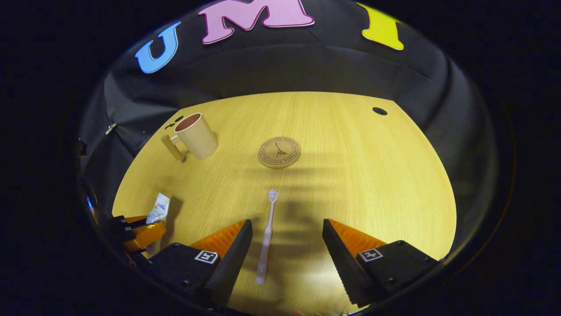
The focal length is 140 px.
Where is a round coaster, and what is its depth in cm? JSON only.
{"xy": [279, 149], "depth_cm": 30.4}
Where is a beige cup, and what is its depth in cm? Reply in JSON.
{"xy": [193, 133], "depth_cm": 26.0}
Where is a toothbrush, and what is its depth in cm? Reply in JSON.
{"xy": [261, 266], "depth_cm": 14.9}
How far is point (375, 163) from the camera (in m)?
0.245
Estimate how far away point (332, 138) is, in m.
0.309
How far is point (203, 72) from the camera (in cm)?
39.5
